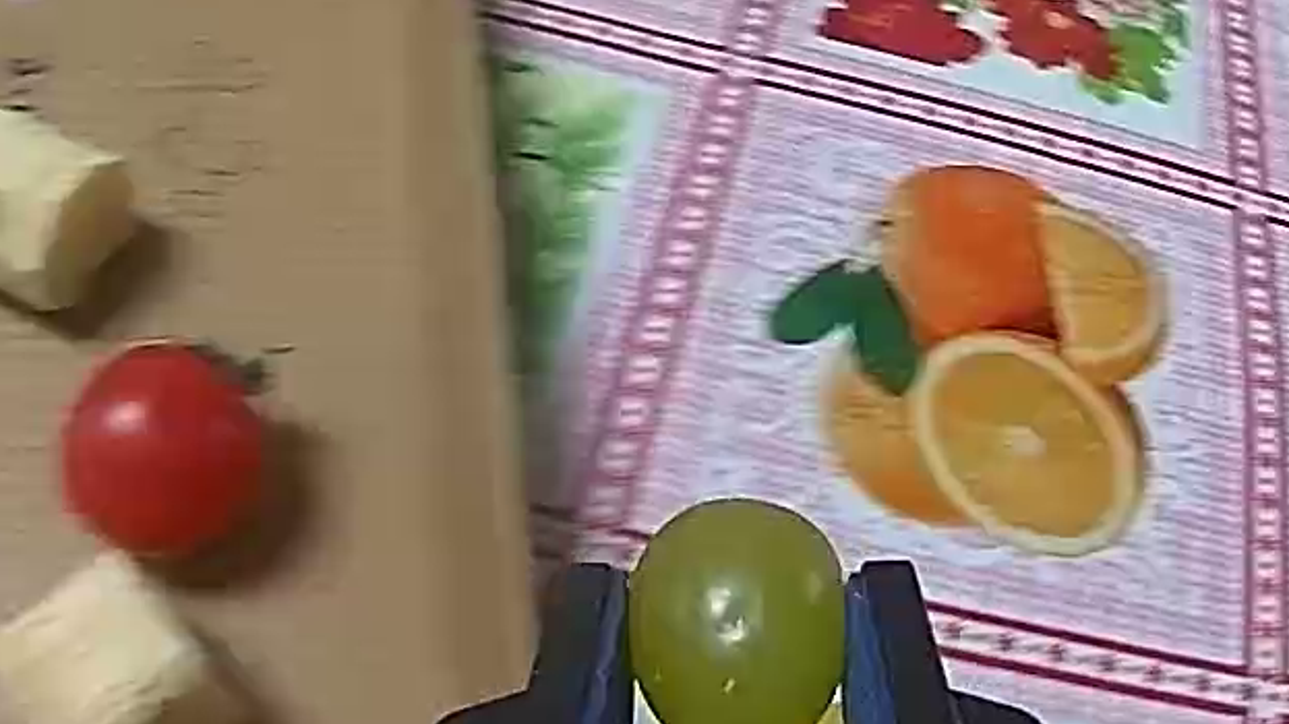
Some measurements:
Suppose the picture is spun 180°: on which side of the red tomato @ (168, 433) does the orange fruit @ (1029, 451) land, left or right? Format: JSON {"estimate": "left"}
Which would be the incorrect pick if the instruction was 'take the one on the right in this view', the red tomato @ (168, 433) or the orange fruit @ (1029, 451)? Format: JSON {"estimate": "the red tomato"}
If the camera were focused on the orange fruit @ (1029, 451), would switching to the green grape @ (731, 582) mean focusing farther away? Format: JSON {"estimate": "no"}
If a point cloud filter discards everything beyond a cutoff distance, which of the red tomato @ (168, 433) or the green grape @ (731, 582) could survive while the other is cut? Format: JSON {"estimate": "the green grape"}
